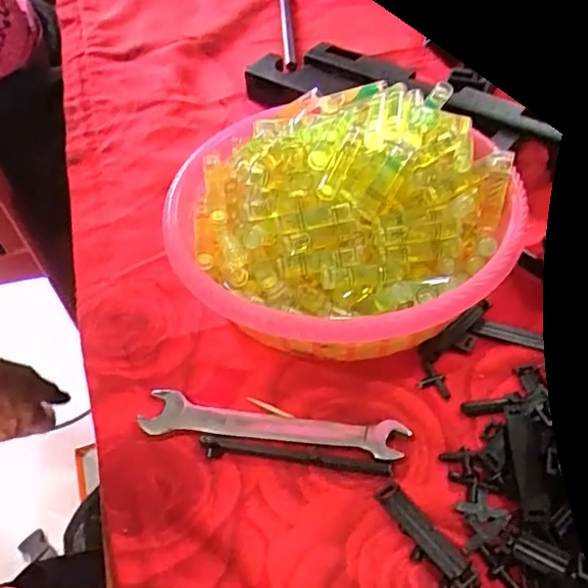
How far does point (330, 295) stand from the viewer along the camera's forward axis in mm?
279

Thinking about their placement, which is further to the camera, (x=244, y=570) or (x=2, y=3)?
(x=2, y=3)

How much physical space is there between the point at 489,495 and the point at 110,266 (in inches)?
8.86

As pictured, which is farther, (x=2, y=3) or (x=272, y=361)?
(x=2, y=3)

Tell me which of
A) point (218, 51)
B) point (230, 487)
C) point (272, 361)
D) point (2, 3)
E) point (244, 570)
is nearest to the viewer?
point (244, 570)

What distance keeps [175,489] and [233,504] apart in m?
0.03

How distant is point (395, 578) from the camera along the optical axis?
0.22m

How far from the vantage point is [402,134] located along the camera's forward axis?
0.30 meters

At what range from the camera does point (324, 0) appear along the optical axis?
0.55 m

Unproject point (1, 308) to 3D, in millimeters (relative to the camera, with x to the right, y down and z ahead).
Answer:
(-477, 24, 980)

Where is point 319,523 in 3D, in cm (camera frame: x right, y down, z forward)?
(1.0, 9.1, 23.7)

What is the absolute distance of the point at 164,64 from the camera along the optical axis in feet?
1.58

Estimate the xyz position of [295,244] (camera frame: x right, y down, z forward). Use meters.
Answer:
(0.001, -0.023, 0.284)

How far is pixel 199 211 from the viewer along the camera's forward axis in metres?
0.31

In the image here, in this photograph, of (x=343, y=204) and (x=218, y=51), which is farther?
(x=218, y=51)

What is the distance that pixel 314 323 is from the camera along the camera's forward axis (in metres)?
0.24

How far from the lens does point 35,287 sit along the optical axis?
3.111 feet

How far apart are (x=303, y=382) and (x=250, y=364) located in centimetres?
2.7

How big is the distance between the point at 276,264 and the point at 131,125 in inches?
8.17

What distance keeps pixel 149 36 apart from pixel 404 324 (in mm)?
407

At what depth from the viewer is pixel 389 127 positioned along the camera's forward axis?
308mm

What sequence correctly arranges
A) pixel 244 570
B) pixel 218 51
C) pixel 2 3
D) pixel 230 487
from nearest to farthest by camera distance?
1. pixel 244 570
2. pixel 230 487
3. pixel 218 51
4. pixel 2 3

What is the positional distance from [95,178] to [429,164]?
219 mm
